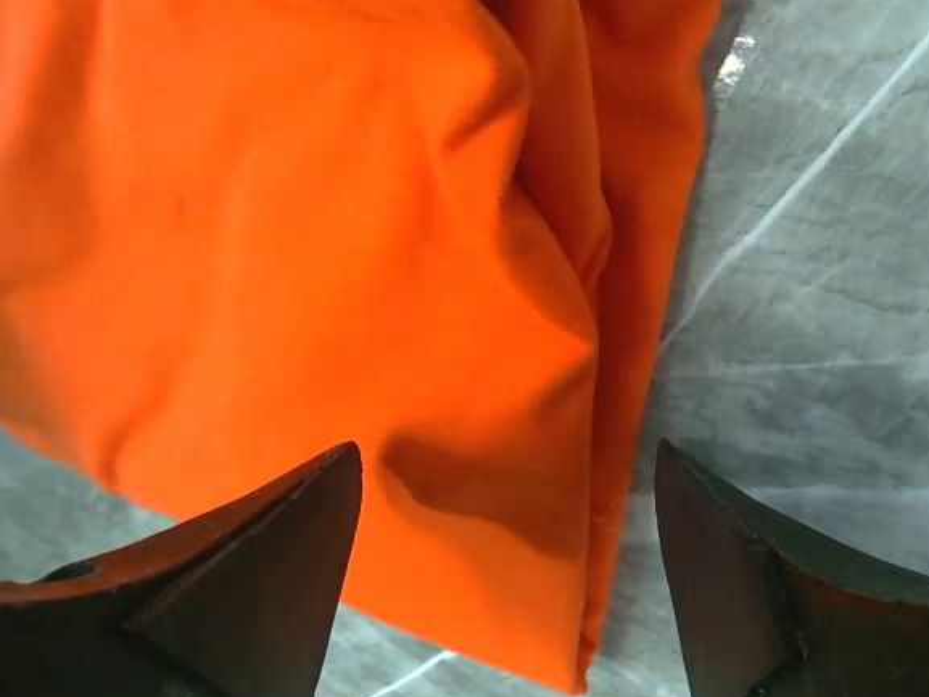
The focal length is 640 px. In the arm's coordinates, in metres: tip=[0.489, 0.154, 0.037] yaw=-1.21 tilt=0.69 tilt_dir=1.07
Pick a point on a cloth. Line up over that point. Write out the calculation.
Cloth: pixel (306, 222)
Spot straight below the gripper: (505, 458)
Offset right in the image ≈ -0.050 m
Offset up in the image ≈ 0.052 m
Image right, in the arm's axes = (cos(yaw), sin(yaw)) = (cos(-1.21), sin(-1.21)) = (0.353, -0.936)
Image up, in the arm's axes = (-sin(yaw), cos(yaw)) = (0.936, 0.353)
Move = offset right × image right + offset up × image up = -0.050 × (0.353, -0.936) + 0.052 × (0.936, 0.353) = (0.031, 0.065) m
Goal = tip + move = (0.489, 0.154) + (0.031, 0.065) = (0.520, 0.219) m
Distance to move = √(0.031² + 0.065²) = 0.072 m
Lined up to begin with (within 0.02 m)? 0.072 ≥ 0.02, so no
